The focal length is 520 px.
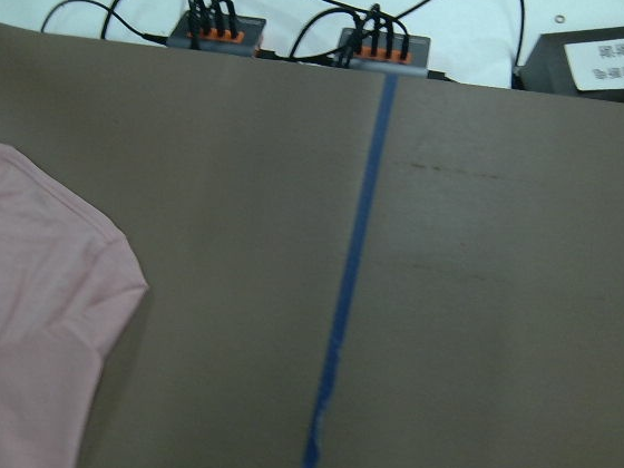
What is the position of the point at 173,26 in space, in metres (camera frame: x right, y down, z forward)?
(-0.159, -0.238, 0.590)

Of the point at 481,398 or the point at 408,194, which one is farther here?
the point at 408,194

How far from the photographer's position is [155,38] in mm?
576

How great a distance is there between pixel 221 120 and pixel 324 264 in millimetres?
149

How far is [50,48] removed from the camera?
454 millimetres

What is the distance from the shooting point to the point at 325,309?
37.0cm

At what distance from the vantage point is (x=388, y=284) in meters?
0.37

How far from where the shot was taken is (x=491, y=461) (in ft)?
1.09

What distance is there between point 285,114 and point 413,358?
21.6 cm

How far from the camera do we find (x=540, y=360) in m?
0.35

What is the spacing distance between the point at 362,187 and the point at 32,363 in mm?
275

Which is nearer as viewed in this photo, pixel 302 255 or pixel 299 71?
pixel 302 255

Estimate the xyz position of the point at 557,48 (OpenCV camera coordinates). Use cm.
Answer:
(22.0, -16.6, 46.8)

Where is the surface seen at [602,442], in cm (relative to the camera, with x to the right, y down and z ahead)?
(18.8, 13.5, 33.4)

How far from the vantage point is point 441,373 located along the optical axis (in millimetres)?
352

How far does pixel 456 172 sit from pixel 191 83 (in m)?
0.23

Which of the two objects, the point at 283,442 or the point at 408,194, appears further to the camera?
the point at 408,194

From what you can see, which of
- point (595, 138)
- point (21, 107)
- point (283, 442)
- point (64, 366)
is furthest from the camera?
point (21, 107)

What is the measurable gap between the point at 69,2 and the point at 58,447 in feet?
1.67

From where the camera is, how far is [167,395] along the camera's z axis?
35.6 centimetres

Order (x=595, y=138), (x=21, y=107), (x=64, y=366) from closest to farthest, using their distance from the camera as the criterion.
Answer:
1. (x=64, y=366)
2. (x=595, y=138)
3. (x=21, y=107)

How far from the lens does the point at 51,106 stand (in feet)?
1.43

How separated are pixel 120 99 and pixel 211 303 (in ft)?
0.64
